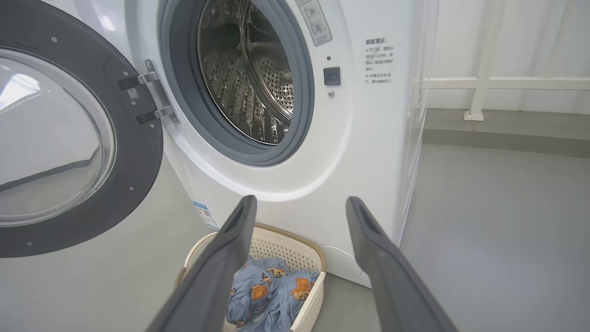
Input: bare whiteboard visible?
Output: no
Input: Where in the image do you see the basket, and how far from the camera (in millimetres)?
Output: column 286, row 243, 553 mm
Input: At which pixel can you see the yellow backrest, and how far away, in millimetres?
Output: not in frame
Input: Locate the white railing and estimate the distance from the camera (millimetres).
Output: column 480, row 92, 945 mm
